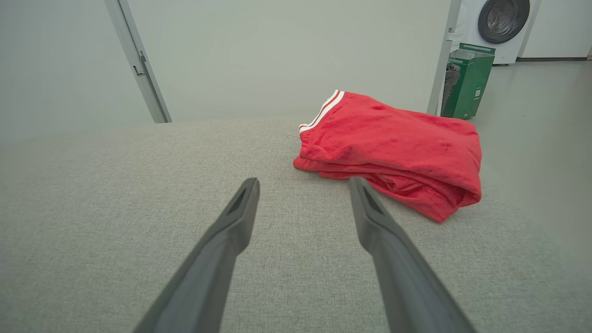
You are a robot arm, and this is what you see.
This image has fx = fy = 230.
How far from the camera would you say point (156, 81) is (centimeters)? Estimated at 75.1 cm.
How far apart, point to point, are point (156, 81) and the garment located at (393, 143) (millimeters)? About 807 mm apart.
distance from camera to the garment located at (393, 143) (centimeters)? That's 23.9 cm.
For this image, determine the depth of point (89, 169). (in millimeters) Maybe 345 mm.
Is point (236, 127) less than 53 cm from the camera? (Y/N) Y.
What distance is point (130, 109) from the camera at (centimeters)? The depth is 79.4 cm.
